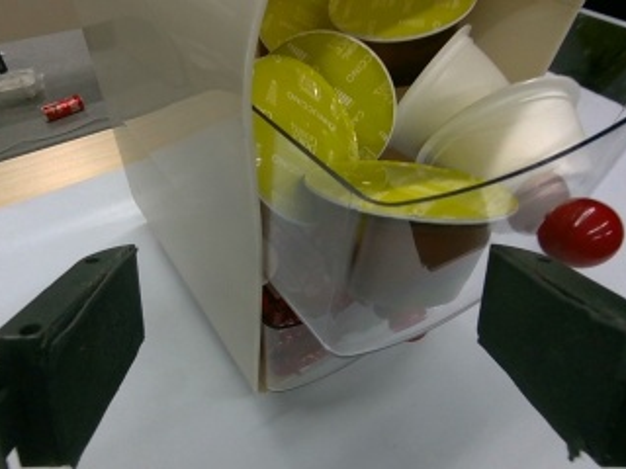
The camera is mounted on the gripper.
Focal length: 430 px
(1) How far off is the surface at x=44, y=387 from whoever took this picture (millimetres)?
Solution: 59 mm
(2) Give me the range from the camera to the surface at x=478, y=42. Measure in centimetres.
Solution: 17.1 cm
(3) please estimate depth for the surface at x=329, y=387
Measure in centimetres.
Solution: 21.9 cm
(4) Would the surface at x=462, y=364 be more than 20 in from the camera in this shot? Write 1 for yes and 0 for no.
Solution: 0
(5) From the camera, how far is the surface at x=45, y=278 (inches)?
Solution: 9.8 in
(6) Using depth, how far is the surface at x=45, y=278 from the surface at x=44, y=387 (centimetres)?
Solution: 22.7 cm
